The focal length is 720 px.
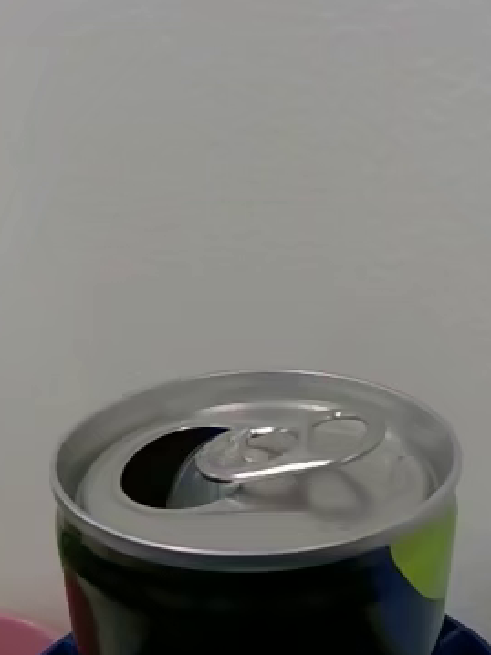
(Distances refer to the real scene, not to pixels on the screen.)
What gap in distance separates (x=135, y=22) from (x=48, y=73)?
0.04 meters

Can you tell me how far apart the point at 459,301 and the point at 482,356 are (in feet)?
0.06

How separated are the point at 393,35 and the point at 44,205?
13.2 centimetres

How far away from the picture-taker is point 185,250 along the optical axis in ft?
0.81

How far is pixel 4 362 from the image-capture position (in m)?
0.29

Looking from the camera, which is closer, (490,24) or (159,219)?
(490,24)

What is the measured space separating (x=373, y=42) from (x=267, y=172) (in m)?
0.05

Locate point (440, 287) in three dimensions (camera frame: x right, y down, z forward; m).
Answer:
(0.058, -0.012, 0.216)

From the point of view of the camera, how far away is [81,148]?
9.90 inches

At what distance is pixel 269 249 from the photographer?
23.4 centimetres

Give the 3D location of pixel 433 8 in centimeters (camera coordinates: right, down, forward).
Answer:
(5.0, -8.4, 19.8)

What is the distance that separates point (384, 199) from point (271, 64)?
5.2 cm

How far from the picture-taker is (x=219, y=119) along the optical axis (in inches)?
9.02

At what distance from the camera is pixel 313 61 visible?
214 mm

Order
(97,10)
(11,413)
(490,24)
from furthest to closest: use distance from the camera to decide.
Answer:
(11,413), (97,10), (490,24)

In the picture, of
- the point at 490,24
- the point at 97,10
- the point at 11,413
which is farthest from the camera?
the point at 11,413

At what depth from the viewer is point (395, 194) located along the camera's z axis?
0.21m

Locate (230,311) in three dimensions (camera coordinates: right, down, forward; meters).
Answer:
(-0.005, -0.005, 0.246)

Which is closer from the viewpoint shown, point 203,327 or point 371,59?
point 371,59

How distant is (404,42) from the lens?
0.666 ft

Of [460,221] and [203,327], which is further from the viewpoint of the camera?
[203,327]

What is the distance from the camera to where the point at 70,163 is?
0.25 metres
